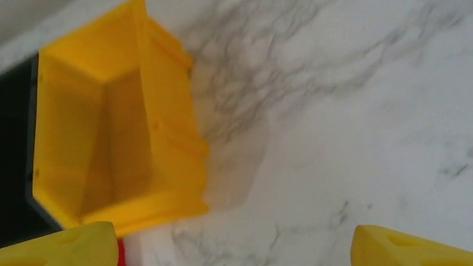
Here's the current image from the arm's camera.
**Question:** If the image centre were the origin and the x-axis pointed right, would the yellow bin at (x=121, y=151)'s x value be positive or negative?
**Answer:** negative

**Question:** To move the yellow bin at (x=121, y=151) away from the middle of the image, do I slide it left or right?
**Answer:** left

